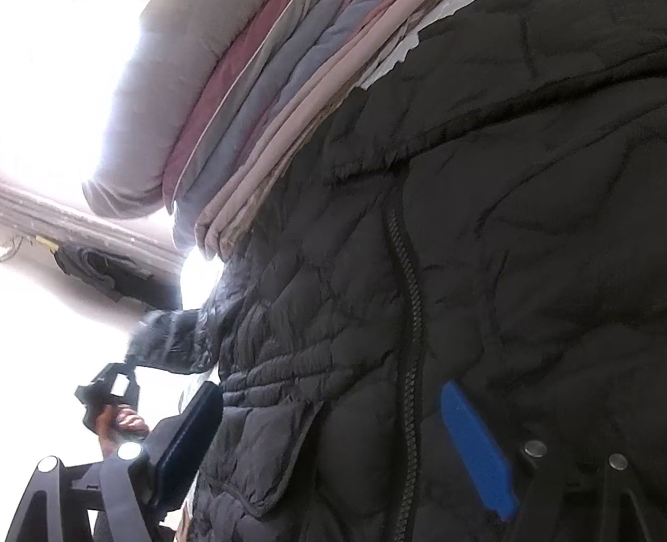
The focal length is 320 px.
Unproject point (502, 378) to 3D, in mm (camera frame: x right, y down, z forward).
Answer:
(75, 46, 121)

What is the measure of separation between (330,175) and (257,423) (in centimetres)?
24.9

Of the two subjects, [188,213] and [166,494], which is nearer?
[166,494]

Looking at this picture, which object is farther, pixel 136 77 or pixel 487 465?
pixel 136 77

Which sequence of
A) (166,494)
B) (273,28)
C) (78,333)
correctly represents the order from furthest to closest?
(78,333)
(273,28)
(166,494)

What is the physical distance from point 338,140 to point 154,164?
0.507 metres

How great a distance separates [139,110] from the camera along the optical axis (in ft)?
1.667

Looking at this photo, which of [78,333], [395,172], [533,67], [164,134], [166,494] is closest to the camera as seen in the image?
[166,494]

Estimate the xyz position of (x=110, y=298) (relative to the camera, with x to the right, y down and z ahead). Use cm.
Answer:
(-138.6, 13.9, 162.8)

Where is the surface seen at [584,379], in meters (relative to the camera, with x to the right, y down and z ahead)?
(0.096, 0.039, 0.088)

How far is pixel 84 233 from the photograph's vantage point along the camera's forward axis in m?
1.423

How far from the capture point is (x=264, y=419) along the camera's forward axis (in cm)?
23.9

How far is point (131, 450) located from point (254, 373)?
0.845 ft

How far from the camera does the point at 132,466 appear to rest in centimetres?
5.7

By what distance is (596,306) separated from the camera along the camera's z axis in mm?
93

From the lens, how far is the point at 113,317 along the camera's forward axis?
157.4 cm

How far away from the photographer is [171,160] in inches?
23.81

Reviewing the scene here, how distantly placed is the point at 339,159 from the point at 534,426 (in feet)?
0.942

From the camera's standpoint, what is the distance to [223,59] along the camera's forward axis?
46.8 centimetres

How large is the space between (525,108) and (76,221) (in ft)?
6.705

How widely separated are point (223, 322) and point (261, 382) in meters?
0.148

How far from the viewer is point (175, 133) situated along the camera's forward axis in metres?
0.568
